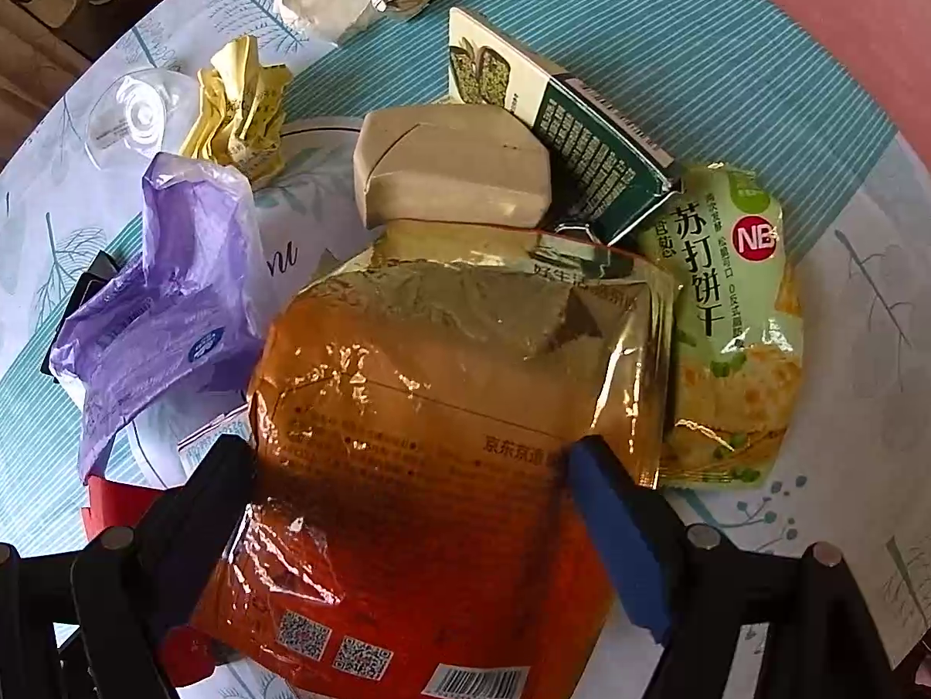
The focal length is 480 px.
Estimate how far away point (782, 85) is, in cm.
16.3
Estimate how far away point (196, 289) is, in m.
0.16
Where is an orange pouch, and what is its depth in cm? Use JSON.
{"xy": [426, 440], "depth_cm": 10.7}
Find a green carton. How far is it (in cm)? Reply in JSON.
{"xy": [580, 131], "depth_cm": 12.9}
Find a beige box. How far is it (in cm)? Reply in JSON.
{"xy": [457, 169], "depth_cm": 13.6}
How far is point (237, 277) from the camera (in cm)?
15.0
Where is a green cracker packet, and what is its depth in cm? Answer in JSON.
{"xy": [727, 324], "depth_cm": 13.5}
